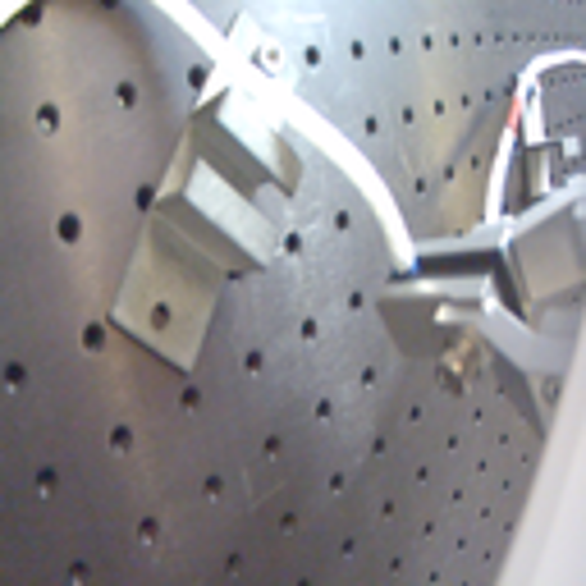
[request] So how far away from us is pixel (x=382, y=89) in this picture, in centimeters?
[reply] about 20 centimeters
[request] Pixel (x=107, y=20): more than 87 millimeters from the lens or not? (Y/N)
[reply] Y
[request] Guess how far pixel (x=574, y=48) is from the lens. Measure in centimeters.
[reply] about 34 centimeters
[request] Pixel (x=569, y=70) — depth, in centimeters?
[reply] about 34 centimeters
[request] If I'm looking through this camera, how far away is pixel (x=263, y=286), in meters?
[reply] about 0.17 meters
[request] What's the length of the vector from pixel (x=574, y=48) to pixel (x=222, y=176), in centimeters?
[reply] about 35 centimeters
